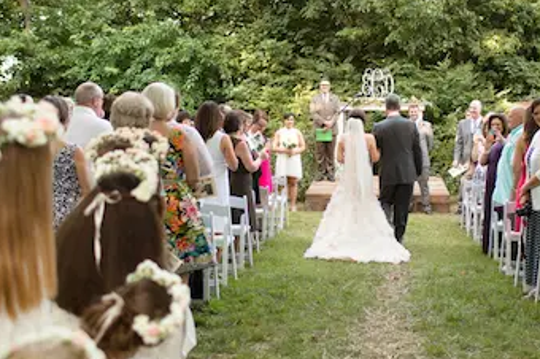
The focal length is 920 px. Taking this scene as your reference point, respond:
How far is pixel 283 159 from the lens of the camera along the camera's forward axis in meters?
19.1

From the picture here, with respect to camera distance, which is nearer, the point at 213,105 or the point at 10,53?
the point at 213,105

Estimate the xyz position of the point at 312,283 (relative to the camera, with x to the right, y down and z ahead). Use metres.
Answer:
(0.47, 1.16, 10.31)

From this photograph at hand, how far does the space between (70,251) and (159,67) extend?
2218cm

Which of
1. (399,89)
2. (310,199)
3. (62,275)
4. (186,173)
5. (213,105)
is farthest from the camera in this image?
(399,89)

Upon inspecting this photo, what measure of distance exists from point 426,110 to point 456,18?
9.31 feet

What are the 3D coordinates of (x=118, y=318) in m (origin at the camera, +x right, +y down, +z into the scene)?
(-0.49, 0.45, 3.05)

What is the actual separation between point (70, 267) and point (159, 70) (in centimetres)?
2247

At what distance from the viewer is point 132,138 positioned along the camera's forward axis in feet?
16.9

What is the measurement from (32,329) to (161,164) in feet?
13.0

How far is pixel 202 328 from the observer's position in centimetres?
813

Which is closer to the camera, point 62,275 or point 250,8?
point 62,275

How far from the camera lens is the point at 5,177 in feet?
9.41

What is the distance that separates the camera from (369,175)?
13268mm

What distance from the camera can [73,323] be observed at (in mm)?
3397

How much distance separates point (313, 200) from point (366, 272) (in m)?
7.79

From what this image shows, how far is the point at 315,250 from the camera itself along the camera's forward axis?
503 inches

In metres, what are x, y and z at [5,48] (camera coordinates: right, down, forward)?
(-7.17, -3.57, 25.55)

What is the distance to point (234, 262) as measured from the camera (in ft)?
34.2

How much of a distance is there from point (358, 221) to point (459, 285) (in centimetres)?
299

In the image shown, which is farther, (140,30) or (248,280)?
(140,30)

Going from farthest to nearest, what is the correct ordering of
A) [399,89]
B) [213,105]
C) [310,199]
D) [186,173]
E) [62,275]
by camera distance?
[399,89], [310,199], [213,105], [186,173], [62,275]

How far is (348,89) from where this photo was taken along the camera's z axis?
80.3ft
